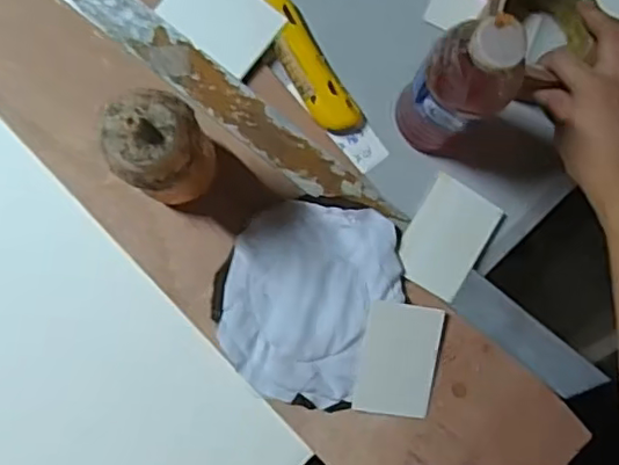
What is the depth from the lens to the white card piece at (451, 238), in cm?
58.8
